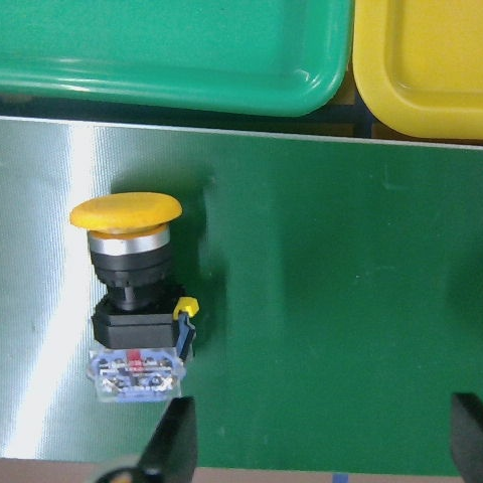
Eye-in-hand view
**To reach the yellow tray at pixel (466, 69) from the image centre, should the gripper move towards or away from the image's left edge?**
Away from

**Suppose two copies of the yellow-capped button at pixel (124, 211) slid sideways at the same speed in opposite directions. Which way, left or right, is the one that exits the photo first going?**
Left

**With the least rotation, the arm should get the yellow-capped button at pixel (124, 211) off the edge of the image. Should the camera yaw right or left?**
Right

